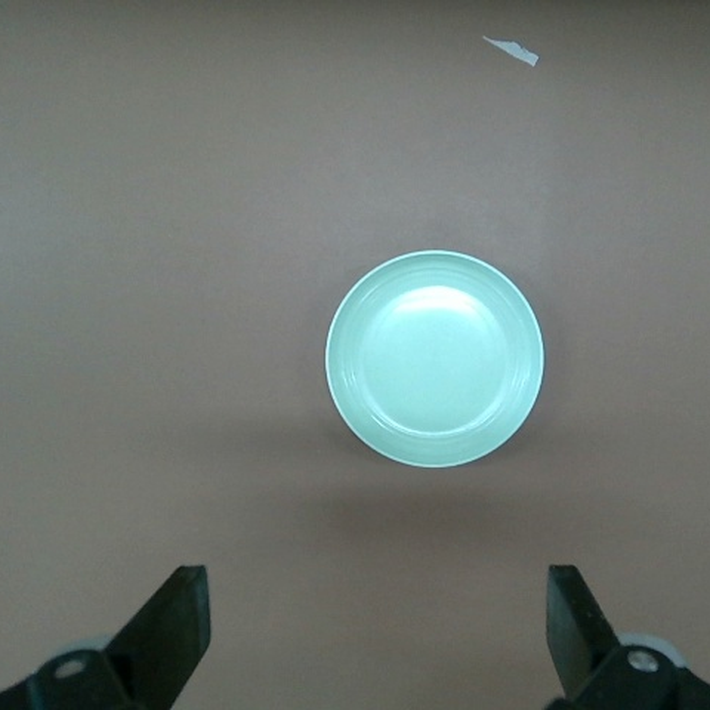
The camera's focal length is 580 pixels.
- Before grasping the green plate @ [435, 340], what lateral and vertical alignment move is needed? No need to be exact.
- Right 1in, up 2in.
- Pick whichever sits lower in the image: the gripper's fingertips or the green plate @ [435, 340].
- The gripper's fingertips.
